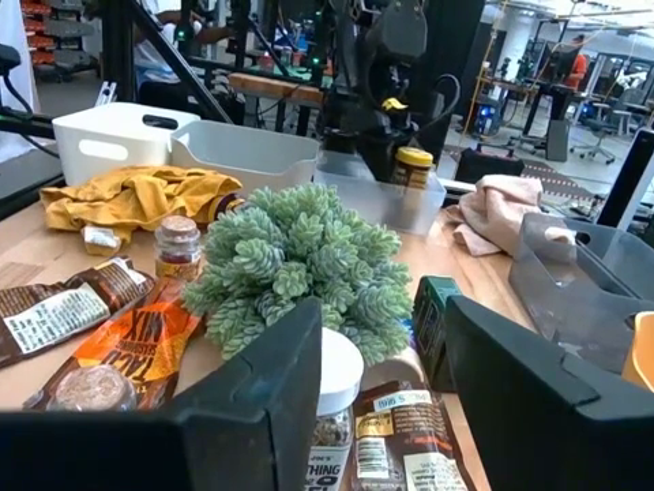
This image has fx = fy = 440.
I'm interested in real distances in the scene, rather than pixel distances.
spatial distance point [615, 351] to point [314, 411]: 15.0 inches
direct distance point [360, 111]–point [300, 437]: 19.8 inches
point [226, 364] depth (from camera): 2.9 inches
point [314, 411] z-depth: 3.8 inches
